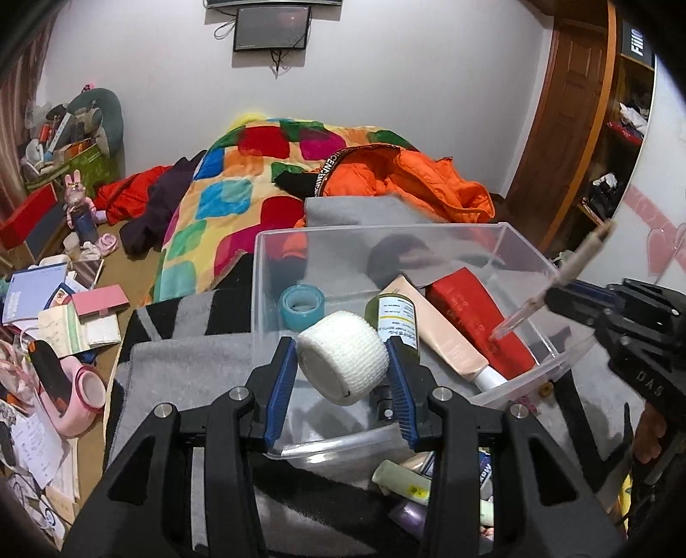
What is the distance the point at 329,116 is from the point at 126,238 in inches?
52.97

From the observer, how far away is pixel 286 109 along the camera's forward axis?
52.41 inches

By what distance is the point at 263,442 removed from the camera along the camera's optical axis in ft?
0.210

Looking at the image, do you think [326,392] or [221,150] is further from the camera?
[221,150]

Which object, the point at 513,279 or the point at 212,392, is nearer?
the point at 212,392

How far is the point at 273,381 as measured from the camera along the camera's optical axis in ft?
0.280

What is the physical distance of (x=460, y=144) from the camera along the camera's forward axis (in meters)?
1.735

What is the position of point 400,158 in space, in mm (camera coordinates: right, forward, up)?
(109, 462, 227)

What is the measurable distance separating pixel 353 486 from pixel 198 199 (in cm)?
61.3

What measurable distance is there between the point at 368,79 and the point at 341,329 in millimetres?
1716

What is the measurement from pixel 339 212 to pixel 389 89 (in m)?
1.515

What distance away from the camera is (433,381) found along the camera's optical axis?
0.085m

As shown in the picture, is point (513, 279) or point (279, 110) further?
point (279, 110)

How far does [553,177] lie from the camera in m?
1.480

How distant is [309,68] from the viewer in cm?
116.8

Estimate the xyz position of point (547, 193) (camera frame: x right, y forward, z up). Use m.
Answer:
(1.647, 1.577, 0.676)

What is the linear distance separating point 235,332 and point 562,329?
0.317 metres

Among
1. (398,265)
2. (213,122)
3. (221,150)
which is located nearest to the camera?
(398,265)

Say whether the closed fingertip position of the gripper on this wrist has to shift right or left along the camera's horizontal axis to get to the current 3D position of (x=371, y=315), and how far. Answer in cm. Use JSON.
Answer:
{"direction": "right", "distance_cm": 2.1}

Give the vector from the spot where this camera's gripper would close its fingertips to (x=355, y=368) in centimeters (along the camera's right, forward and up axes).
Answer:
(0.5, -3.2, -0.1)

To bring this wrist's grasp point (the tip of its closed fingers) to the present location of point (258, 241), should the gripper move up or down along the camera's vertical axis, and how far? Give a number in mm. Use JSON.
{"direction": "up", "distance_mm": 61}

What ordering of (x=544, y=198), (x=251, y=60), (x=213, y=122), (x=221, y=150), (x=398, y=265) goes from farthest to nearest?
(x=544, y=198) > (x=213, y=122) > (x=251, y=60) > (x=221, y=150) > (x=398, y=265)

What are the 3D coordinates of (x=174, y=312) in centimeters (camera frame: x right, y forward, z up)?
(-16.0, 21.0, -3.3)

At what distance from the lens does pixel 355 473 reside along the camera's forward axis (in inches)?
5.15

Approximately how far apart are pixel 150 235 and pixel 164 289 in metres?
0.352

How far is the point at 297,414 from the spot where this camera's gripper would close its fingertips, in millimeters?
73

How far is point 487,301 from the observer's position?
0.751 ft
